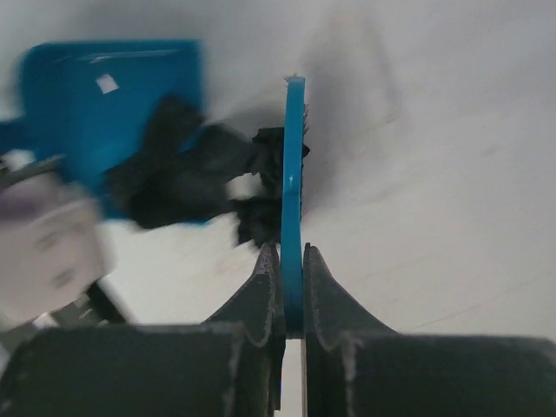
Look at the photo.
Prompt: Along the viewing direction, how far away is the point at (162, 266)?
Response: roughly 31.5 cm

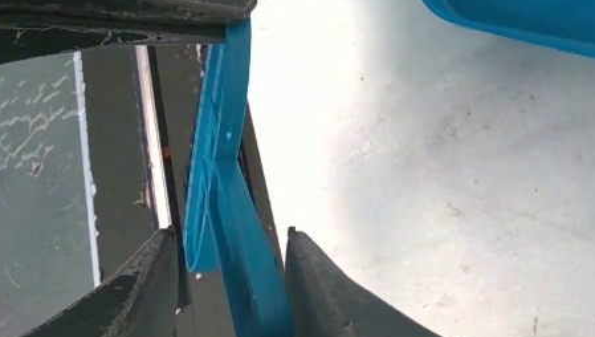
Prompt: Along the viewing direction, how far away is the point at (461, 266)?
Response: roughly 26.7 cm

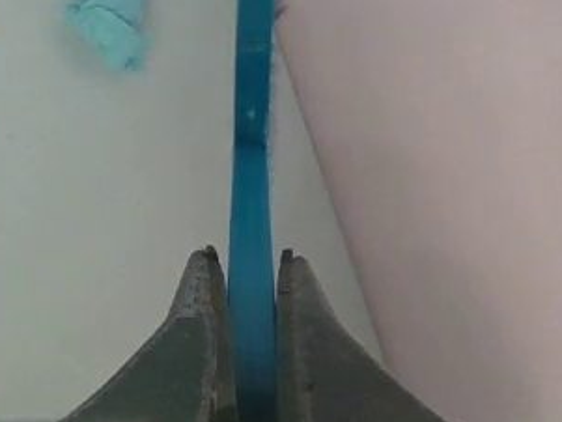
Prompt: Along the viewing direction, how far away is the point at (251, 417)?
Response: roughly 8.5 cm

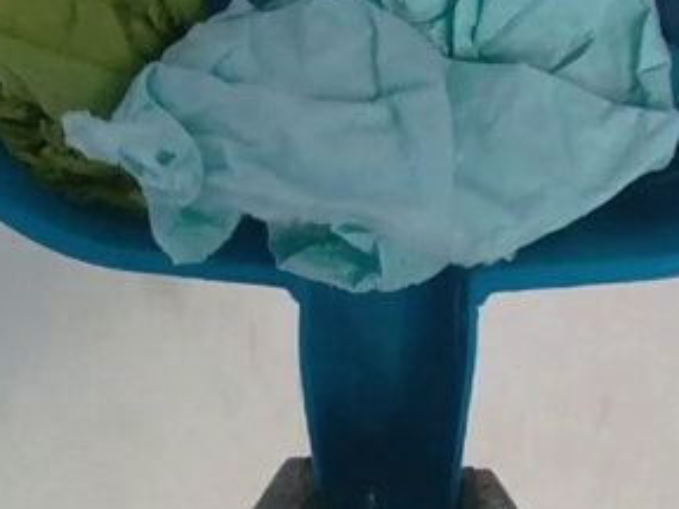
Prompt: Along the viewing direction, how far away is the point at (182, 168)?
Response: roughly 10.8 cm

